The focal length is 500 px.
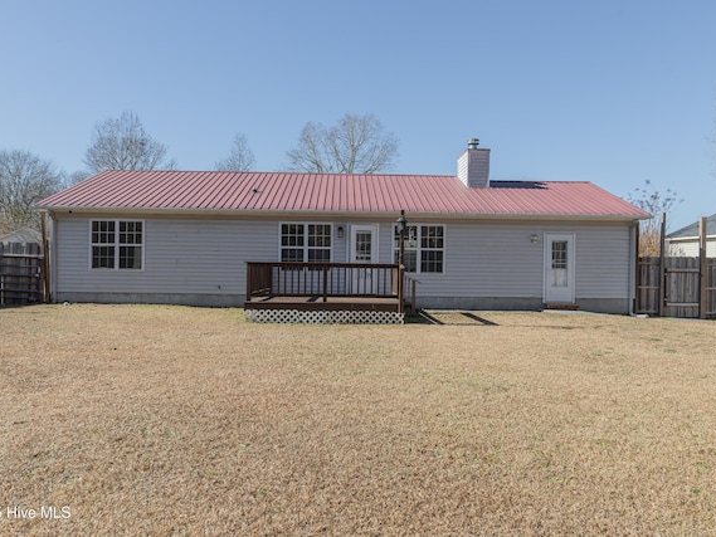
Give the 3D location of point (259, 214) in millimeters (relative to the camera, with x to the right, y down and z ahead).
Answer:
(-2734, -1507, 13808)

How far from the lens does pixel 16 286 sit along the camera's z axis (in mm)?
14450

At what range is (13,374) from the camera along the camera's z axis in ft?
18.5

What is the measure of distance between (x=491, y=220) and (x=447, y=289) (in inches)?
91.4

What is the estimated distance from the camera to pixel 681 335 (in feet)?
34.2

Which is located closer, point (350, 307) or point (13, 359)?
point (13, 359)

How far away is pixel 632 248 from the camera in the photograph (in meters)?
14.2

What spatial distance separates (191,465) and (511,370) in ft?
14.6

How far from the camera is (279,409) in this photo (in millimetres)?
4571

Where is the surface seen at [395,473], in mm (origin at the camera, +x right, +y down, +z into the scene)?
(250, 1357, 3279)

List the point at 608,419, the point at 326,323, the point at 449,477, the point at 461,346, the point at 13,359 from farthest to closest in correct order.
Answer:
the point at 326,323 → the point at 461,346 → the point at 13,359 → the point at 608,419 → the point at 449,477

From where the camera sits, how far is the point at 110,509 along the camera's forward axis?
9.04ft

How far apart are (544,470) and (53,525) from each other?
2.98 metres

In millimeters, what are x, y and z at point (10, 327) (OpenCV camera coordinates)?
(-6400, 1090, 9141)

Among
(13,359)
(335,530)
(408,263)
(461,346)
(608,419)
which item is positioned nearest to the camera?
(335,530)

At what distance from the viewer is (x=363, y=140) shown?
36312mm

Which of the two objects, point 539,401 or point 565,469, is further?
point 539,401

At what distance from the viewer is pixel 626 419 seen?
14.8 feet

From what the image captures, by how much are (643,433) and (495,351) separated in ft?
12.0

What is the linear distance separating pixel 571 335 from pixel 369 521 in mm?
8275

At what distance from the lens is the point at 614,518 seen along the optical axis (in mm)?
2801

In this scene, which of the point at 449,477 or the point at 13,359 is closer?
the point at 449,477

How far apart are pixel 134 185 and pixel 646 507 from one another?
15.8 meters
